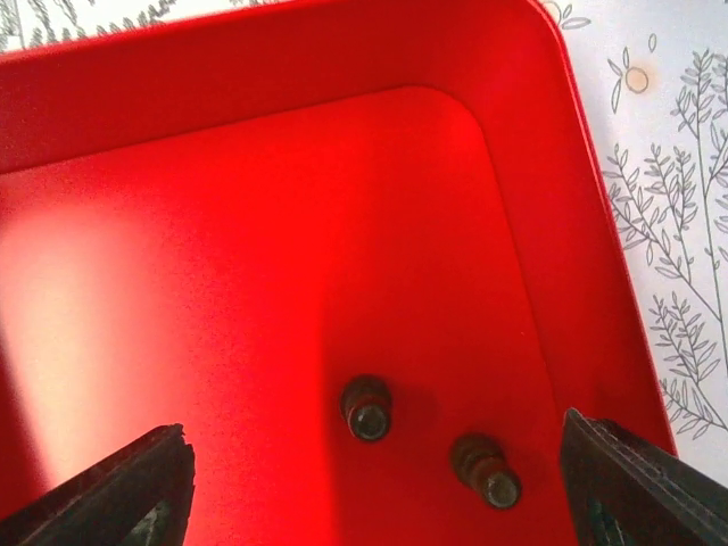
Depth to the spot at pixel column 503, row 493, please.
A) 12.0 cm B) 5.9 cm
A
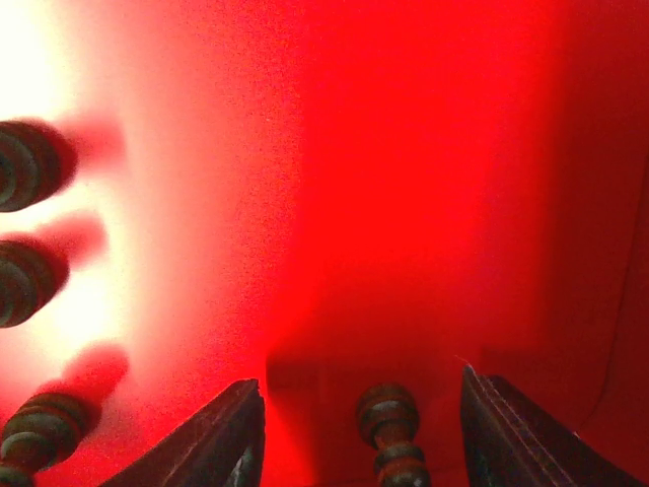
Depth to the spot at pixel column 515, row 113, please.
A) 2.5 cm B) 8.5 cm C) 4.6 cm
B
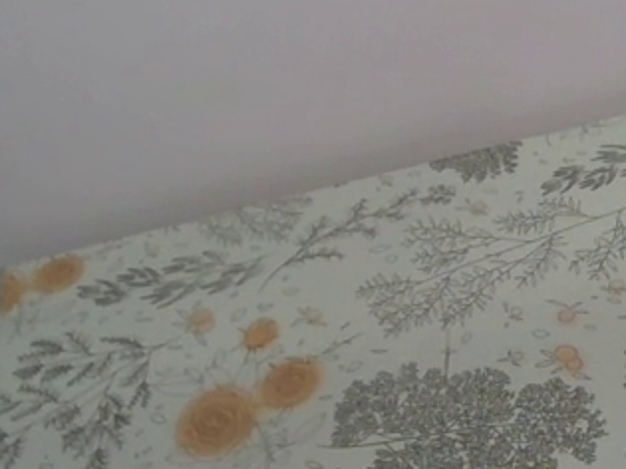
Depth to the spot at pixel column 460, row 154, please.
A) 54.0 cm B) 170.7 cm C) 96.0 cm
A
